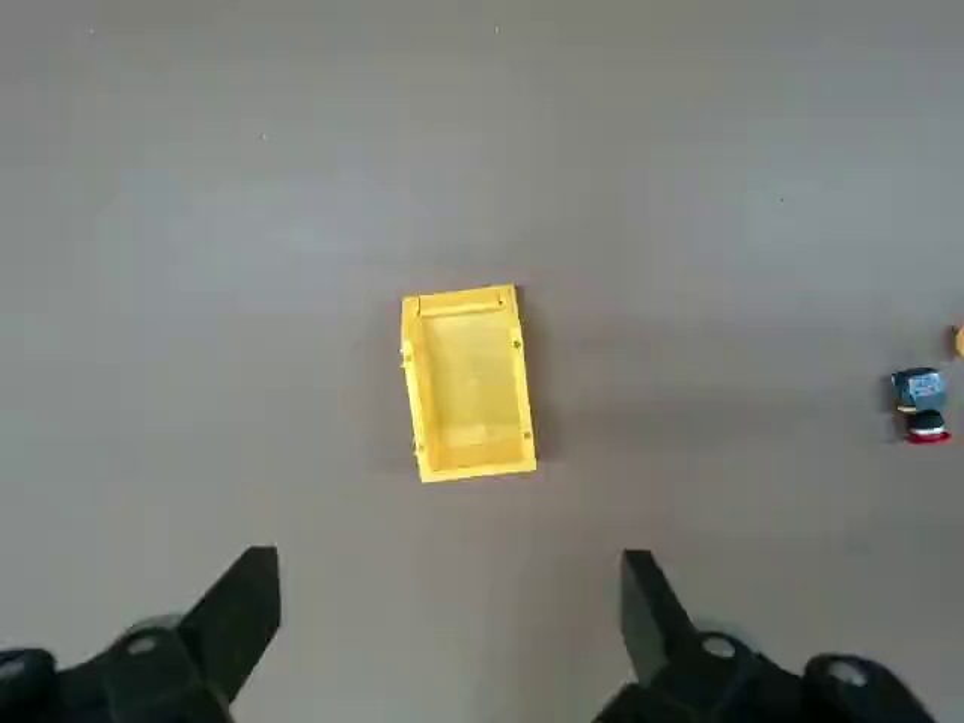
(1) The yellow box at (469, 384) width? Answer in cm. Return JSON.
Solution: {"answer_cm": 11.7}
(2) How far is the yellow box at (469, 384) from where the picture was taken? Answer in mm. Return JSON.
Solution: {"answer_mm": 632}
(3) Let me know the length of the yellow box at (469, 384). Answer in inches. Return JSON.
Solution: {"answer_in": 7.3}
